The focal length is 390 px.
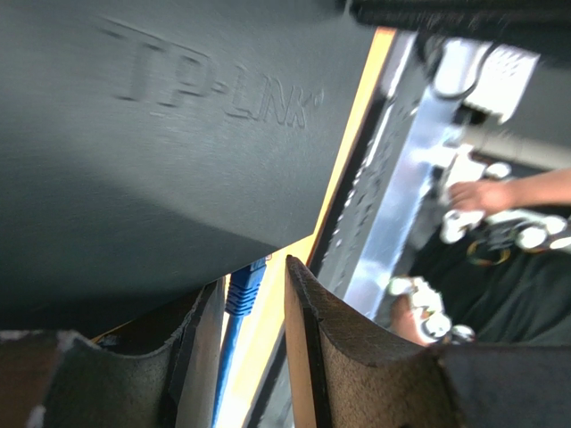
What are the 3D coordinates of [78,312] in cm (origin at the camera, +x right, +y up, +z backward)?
(-3.7, -1.7, -6.5)

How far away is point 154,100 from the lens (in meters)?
0.063

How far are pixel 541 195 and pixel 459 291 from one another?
0.284m

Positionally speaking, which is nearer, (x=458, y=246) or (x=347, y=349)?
(x=347, y=349)

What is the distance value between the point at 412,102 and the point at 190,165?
0.327 meters

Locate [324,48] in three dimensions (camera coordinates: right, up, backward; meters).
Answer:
(0.011, 0.049, -0.114)

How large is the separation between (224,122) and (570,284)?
0.978 meters

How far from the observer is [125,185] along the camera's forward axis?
0.209ft

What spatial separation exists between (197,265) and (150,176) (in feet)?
0.115

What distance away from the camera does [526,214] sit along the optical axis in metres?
0.922

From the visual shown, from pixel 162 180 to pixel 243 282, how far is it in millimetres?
80

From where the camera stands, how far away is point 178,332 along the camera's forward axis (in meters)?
0.075

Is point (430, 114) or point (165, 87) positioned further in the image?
point (430, 114)

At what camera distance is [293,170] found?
0.429ft

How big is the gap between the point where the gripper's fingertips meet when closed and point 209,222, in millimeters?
58

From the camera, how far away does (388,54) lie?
0.271m

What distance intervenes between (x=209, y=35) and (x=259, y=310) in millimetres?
173

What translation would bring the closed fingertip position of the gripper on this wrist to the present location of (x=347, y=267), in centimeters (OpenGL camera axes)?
(7.0, -3.1, -21.8)

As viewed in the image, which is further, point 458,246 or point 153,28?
point 458,246

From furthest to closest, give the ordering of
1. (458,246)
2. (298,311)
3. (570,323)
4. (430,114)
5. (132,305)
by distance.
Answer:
(458,246), (570,323), (430,114), (298,311), (132,305)

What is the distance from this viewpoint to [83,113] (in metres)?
0.052

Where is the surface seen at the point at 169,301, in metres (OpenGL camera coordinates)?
(-0.029, -0.022, -0.093)

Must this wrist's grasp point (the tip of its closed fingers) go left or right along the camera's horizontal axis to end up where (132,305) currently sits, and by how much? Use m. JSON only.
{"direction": "left", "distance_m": 0.020}

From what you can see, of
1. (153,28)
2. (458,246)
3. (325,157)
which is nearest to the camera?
(153,28)

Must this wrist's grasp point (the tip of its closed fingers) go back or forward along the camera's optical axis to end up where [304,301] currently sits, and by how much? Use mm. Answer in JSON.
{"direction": "back", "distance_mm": 50}

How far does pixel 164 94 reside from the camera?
0.211ft

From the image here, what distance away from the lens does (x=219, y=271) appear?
0.366 ft
